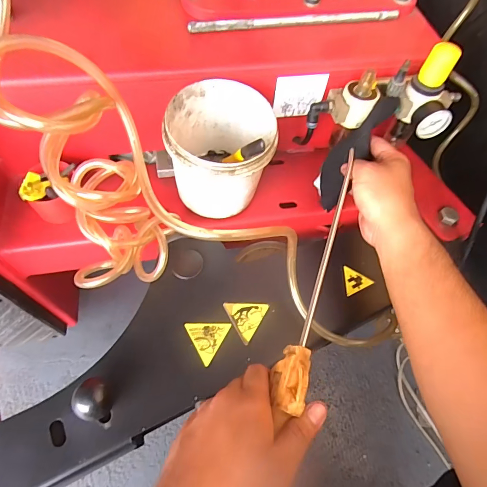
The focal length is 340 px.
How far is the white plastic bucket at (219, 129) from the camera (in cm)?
42.3
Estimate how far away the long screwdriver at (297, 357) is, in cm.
33.5
